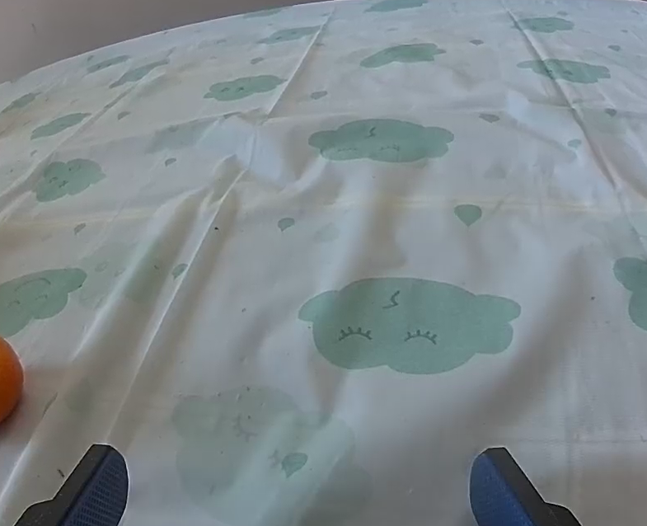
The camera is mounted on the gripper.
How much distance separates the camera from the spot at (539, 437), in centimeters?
~12.5 cm

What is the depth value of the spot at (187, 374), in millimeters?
~163 mm

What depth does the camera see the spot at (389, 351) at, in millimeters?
~156 mm

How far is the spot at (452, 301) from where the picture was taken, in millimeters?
~168 mm

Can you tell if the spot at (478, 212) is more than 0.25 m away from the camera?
No

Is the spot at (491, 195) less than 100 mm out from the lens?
No

